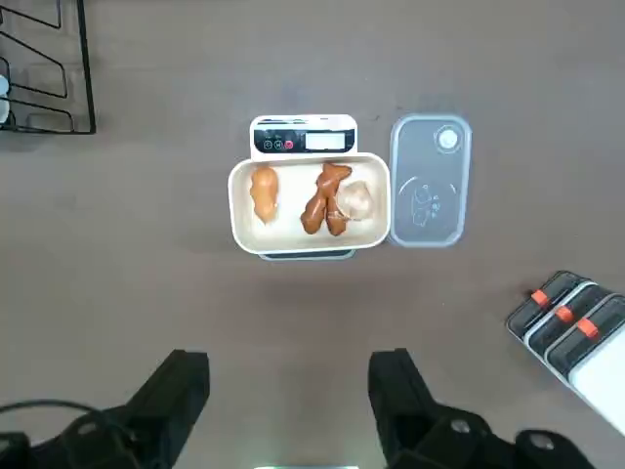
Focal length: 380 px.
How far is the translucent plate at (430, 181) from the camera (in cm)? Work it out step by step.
Physical size ≈ 19.3 cm
Edge pixels: (430, 114), (430, 246)
Apparent size = 246 - 114 = 132 px
Distance from the camera = focal length × physical size / apparent size = 380 × 19.3 / 132 = 55.6 cm
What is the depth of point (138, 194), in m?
0.554
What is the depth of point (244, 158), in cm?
54.5
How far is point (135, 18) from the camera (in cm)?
50.3
